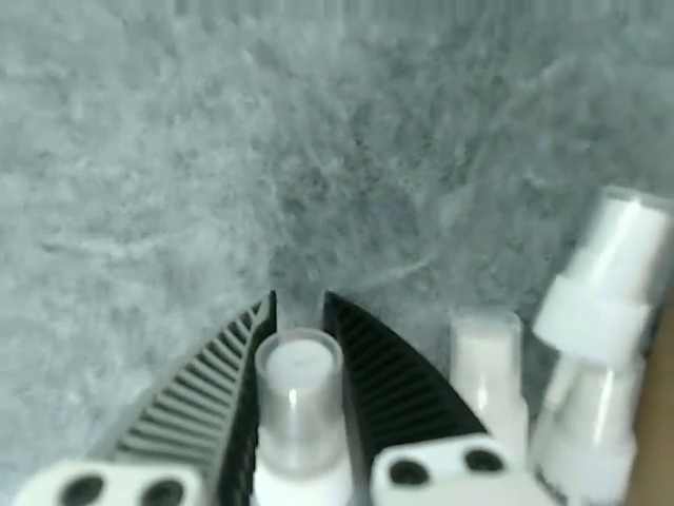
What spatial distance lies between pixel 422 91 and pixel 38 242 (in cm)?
9.9

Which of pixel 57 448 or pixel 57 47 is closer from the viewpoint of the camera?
pixel 57 47

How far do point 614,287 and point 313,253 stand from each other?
69 millimetres

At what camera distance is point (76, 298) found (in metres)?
0.122

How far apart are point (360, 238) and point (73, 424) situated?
0.320ft

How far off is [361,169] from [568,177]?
4.9cm

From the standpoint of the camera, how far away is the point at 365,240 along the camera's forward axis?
0.385 ft

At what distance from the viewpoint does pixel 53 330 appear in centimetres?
12.5

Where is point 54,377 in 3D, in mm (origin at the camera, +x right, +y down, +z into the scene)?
(-77, 33, 130)

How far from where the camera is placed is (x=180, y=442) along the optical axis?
84 millimetres

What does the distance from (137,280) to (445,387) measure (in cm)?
7.9

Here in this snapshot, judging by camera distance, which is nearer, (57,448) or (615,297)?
(615,297)

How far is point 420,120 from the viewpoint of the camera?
4.26 inches

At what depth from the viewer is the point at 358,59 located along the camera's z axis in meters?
0.104

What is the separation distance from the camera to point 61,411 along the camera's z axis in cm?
13.4

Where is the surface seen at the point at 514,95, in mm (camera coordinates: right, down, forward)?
(40, -36, 107)

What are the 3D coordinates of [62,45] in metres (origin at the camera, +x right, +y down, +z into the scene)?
(-0.059, -0.046, 0.103)

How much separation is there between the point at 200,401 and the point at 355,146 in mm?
64

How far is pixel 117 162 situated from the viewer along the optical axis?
0.364 feet

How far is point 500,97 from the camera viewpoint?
10.7 cm
